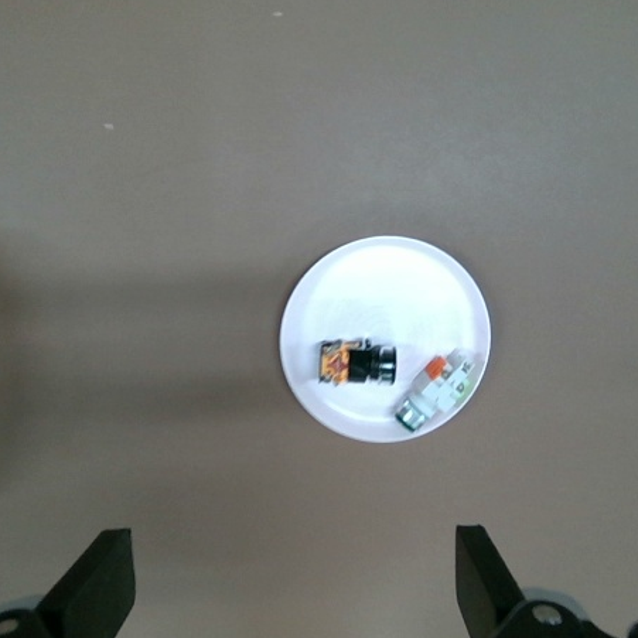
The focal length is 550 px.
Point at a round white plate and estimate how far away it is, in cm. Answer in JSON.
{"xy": [393, 292], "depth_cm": 48.8}
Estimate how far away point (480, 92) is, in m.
0.456
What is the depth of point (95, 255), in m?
0.479
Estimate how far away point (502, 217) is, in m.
0.478
